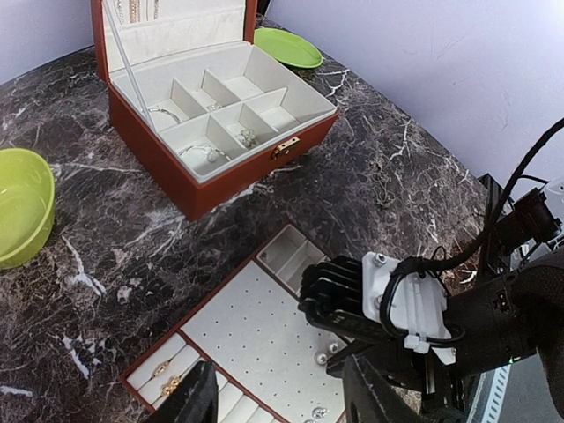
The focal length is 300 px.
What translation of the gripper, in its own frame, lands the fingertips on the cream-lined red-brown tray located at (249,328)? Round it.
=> Using the gripper's own axes, the move from the fingertips to the cream-lined red-brown tray located at (249,328) is 2 centimetres to the left, 9 centimetres down and 11 centimetres forward.
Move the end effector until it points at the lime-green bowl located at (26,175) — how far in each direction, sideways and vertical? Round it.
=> Just 24 centimetres to the left and 3 centimetres up.
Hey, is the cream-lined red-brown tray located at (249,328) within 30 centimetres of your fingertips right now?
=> Yes.
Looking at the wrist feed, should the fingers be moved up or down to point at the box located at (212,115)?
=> Up, as the camera sees it.
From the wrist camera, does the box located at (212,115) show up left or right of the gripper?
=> Left, as far as I can tell.
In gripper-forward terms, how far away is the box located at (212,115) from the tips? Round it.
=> Close to 28 centimetres.
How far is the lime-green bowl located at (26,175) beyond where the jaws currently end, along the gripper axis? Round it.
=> 15 centimetres or so.
